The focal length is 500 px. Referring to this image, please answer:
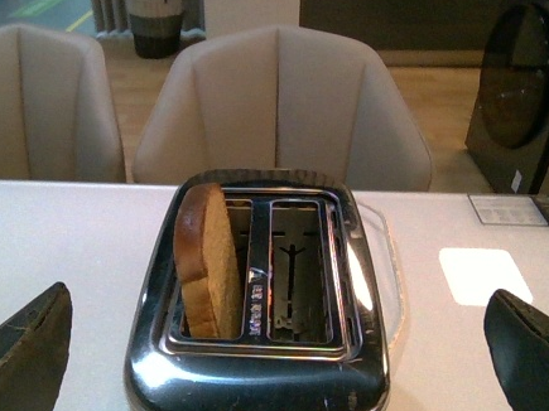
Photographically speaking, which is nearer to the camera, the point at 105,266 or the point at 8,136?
the point at 105,266

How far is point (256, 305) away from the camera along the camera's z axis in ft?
1.049

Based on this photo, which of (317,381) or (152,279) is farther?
(152,279)

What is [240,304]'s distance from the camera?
0.359 metres

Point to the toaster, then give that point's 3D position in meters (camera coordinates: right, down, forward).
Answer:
[261,386], at (-0.007, 0.097, 0.273)

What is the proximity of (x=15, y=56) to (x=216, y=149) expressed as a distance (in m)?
0.436

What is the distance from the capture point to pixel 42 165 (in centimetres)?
97.5

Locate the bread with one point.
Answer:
(207, 261)

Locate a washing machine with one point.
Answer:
(545, 61)

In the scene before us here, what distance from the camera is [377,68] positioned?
0.883 metres

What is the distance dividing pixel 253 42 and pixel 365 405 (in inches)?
28.87

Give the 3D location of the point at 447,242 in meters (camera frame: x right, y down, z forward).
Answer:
(0.228, 0.049, 0.686)

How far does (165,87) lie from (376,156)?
1.267 ft

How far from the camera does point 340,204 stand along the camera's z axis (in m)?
0.412

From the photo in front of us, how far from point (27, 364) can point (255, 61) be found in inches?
33.64

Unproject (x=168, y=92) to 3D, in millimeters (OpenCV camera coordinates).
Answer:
(-184, -196, 856)

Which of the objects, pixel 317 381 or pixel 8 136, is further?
pixel 8 136

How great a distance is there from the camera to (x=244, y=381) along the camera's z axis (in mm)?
274

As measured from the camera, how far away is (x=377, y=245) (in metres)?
0.670

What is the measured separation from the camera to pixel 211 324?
1.019ft
